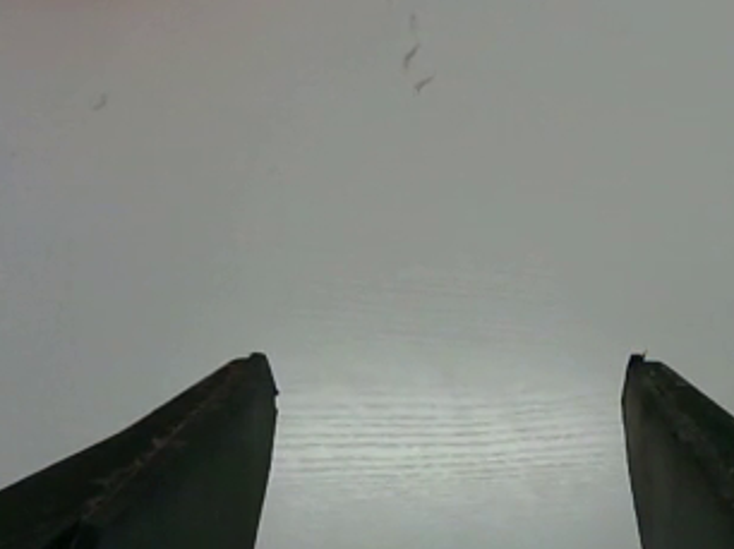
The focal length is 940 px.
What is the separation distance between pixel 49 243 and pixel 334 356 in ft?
0.456

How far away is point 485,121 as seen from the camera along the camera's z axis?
0.521 metres

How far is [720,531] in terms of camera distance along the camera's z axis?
0.087 metres

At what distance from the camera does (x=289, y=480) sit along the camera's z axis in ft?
1.463

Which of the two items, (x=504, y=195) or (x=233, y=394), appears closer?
(x=233, y=394)

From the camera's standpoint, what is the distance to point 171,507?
0.357 ft

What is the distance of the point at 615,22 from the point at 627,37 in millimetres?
12

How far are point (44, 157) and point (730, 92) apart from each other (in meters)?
0.410

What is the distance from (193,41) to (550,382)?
9.99 inches

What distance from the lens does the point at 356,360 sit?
18.44 inches

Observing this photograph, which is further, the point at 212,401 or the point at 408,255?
the point at 408,255

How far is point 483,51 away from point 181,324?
0.229 m

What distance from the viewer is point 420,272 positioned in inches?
19.27

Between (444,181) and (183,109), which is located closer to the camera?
(183,109)

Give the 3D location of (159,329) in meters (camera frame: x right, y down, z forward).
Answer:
(-0.093, 0.025, 0.443)

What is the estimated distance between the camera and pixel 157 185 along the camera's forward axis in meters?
0.458

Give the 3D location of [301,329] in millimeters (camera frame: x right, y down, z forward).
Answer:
(-31, 27, 464)

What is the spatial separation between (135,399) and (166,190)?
98 mm

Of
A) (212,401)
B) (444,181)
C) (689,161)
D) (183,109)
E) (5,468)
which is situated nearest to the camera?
(212,401)

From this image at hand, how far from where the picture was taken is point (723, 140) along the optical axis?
1.882 ft

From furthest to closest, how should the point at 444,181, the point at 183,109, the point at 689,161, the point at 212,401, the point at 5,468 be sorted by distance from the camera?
the point at 689,161, the point at 444,181, the point at 183,109, the point at 5,468, the point at 212,401

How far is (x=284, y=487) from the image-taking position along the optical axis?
0.445 m

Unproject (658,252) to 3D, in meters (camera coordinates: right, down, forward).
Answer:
(0.172, -0.013, 0.540)
